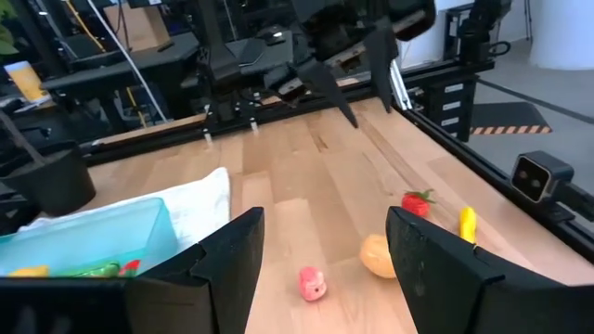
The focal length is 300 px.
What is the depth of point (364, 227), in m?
0.364
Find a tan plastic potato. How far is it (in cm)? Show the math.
Position in the image: (374, 255)
Edges: (370, 236), (379, 275)
Apparent size = sqrt((379 - 370)**2 + (275 - 236)**2) = 40 px
Physical size ~ 3.8 cm
Depth = focal length * physical size / apparent size = 300 * 3.8 / 40 = 28.5 cm
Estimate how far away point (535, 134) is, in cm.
198.9
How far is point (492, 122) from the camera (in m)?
2.232
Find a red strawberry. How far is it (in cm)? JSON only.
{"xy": [415, 199], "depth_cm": 34.8}
